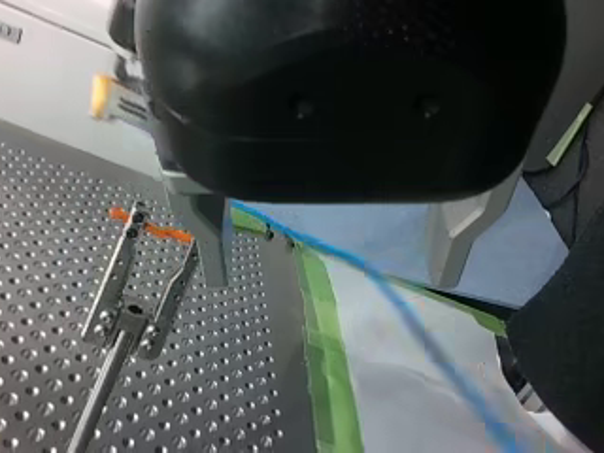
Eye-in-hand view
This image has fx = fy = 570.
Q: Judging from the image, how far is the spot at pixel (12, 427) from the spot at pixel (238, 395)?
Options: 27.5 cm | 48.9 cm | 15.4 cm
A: 15.4 cm
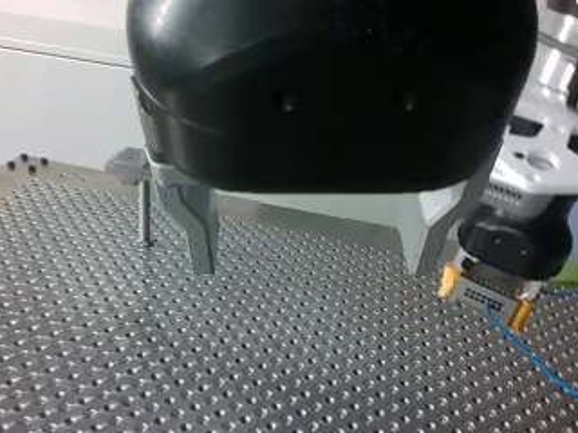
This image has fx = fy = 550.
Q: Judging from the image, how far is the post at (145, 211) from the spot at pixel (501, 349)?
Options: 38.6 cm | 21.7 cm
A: 38.6 cm
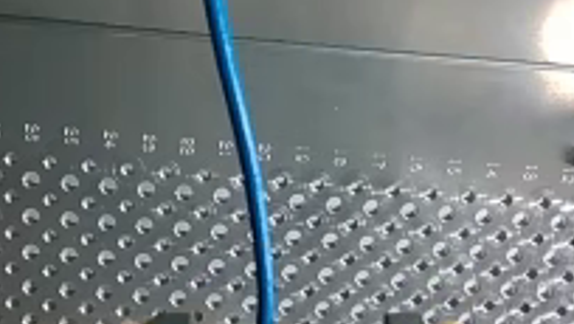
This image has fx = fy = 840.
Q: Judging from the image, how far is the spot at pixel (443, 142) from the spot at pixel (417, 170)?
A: 1.9 cm
